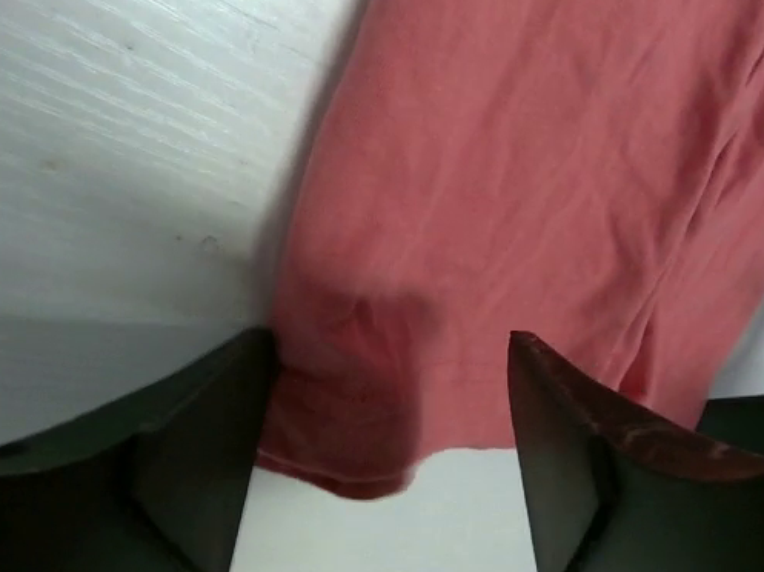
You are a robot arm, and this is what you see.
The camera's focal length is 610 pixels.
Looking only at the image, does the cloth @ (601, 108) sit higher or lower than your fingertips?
Higher
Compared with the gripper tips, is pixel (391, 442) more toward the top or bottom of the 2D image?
Bottom
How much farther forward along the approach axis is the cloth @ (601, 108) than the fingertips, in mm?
59 millimeters
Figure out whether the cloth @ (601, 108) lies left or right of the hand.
Right
